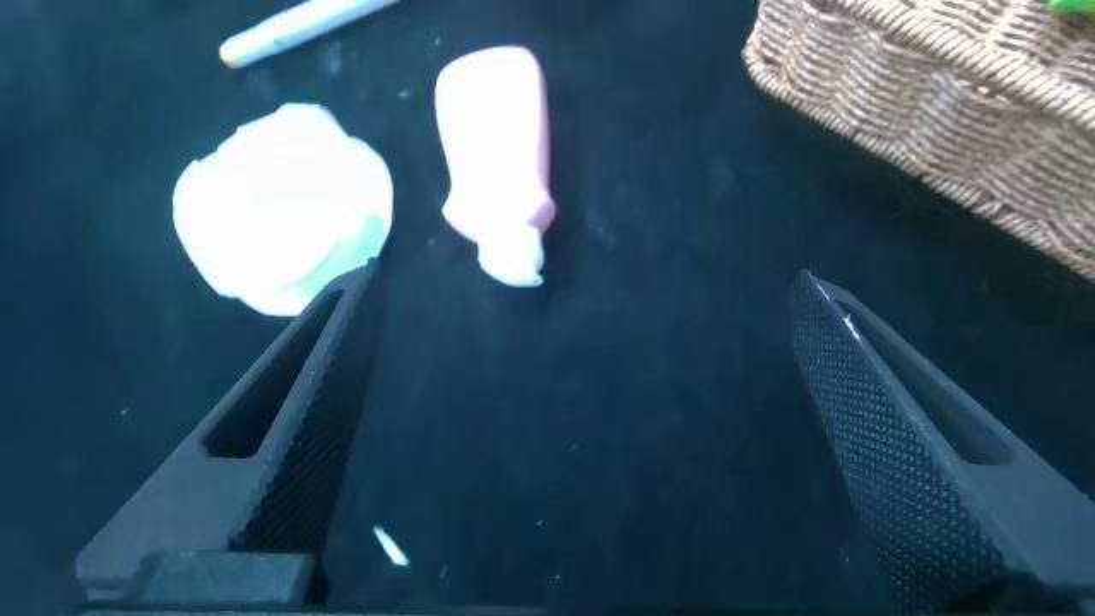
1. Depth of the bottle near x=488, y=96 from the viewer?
26.2 cm
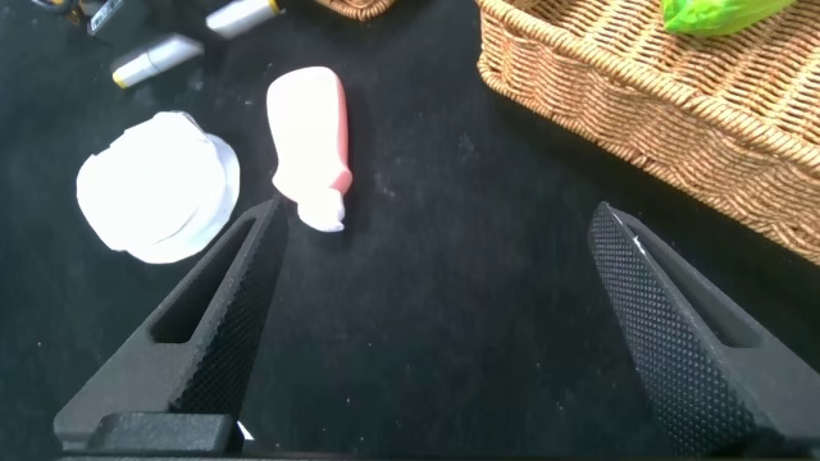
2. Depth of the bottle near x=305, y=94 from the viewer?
28.1 cm
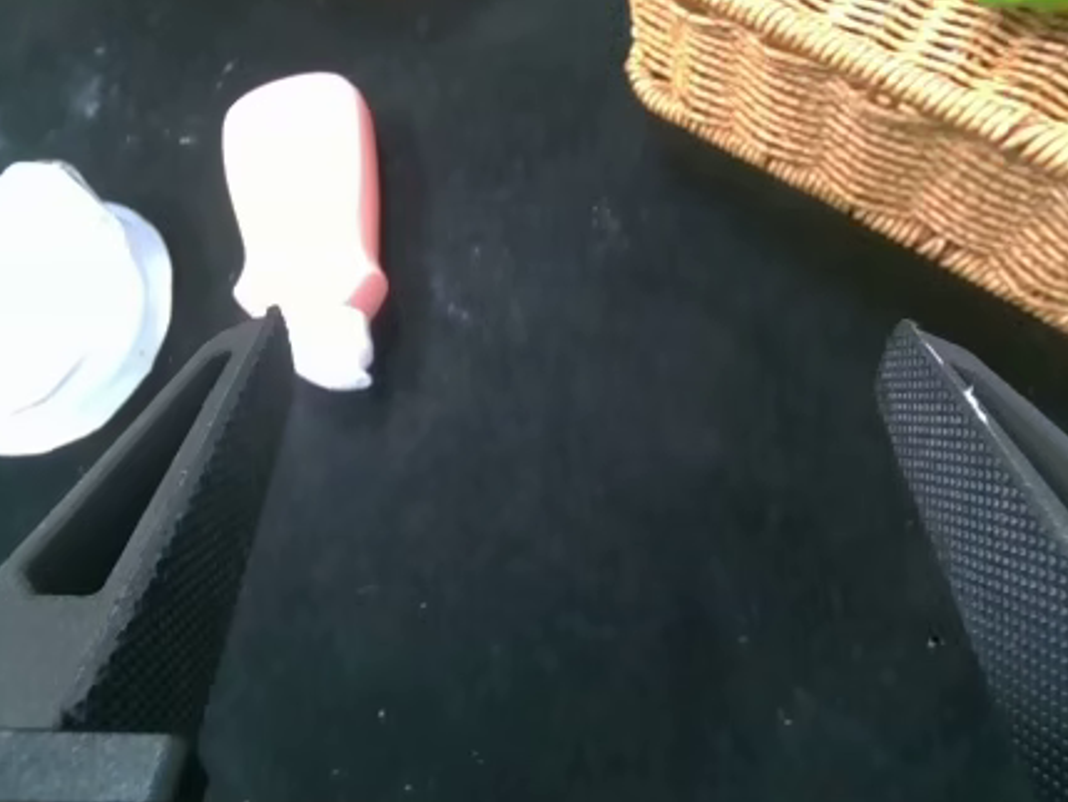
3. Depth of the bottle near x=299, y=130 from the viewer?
28.4 cm
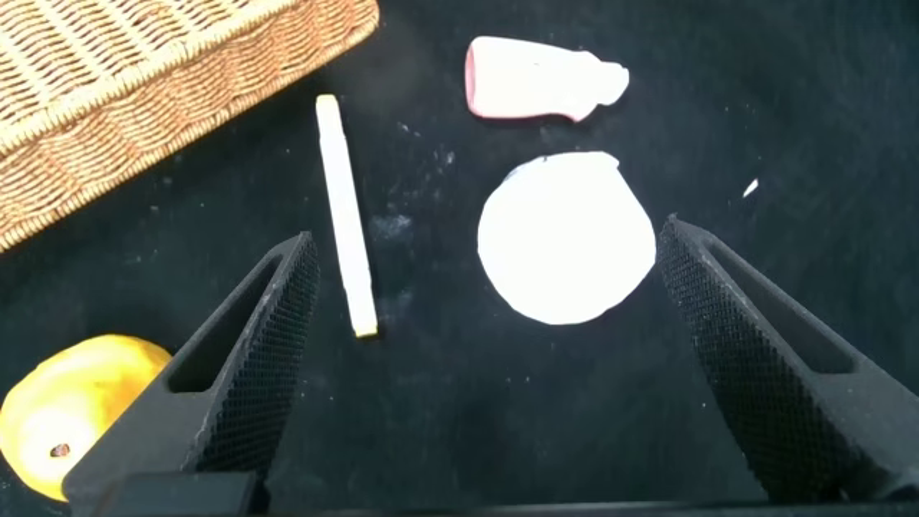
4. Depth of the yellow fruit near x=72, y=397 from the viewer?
16.8 cm
